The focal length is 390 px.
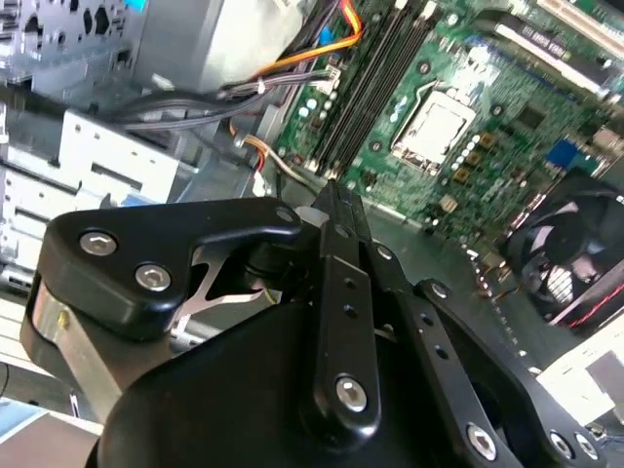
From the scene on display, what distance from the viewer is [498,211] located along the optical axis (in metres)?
0.377

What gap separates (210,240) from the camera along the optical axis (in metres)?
0.092

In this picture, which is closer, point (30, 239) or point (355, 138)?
point (30, 239)

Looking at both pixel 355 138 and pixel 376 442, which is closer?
pixel 376 442

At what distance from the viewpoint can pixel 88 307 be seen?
71 millimetres

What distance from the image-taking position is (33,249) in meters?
0.242

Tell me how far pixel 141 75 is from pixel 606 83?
1.170 feet

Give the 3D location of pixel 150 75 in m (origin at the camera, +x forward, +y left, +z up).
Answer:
(0.338, 0.142, 0.138)

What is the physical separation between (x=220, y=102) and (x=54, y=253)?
0.215 meters

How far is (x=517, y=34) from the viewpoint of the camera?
23.4 centimetres

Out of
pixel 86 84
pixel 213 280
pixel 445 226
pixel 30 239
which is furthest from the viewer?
pixel 445 226

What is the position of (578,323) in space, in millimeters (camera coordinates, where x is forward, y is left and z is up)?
(256, -179, -61)

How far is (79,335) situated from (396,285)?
7.8cm

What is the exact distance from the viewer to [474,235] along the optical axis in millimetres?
392

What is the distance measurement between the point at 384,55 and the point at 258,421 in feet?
0.985

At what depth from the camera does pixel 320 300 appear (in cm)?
8.4

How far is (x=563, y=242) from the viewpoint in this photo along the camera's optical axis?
28.1 cm

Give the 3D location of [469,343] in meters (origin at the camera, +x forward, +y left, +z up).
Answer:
(0.103, -0.043, -0.030)

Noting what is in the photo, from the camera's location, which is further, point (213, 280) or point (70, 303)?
point (213, 280)

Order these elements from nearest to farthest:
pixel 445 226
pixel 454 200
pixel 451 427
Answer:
pixel 451 427
pixel 454 200
pixel 445 226

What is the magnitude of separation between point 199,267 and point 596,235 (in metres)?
0.280

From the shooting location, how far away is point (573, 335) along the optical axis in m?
0.266

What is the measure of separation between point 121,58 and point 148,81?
27mm
